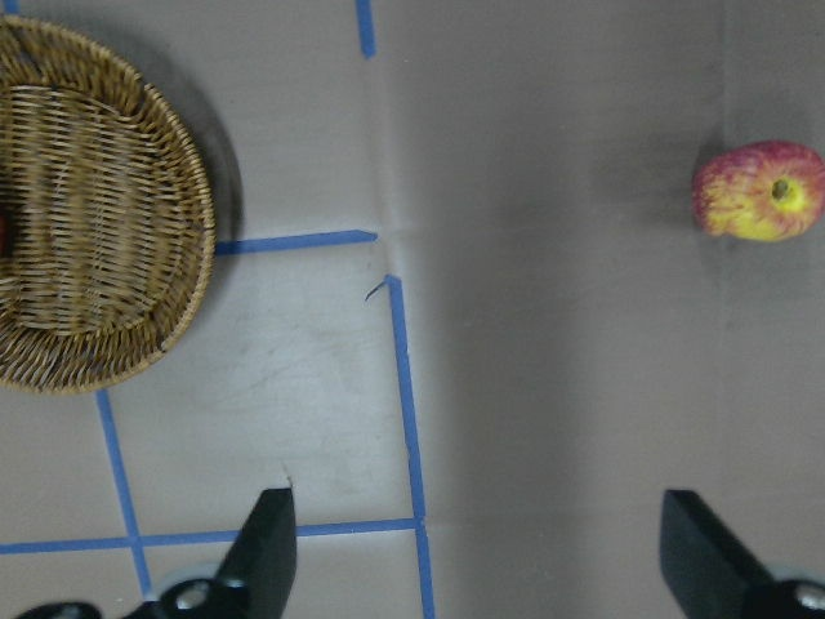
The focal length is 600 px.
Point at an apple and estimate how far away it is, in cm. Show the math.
Location: (761, 192)
Edges: (758, 142), (758, 240)
Size in the image = 240 - 142 = 98 px
Real size ≈ 6.3 cm
Distance from the camera = focal length · real size / size in the image = 600 · 6.3 / 98 = 38.6 cm
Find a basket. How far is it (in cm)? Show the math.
Location: (107, 218)
Edges: (107, 49), (107, 384)
Size in the image = 384 - 49 = 335 px
Real size ≈ 22.9 cm
Distance from the camera = focal length · real size / size in the image = 600 · 22.9 / 335 = 41.0 cm
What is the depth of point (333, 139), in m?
0.43
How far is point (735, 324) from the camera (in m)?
0.45
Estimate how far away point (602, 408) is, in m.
0.47
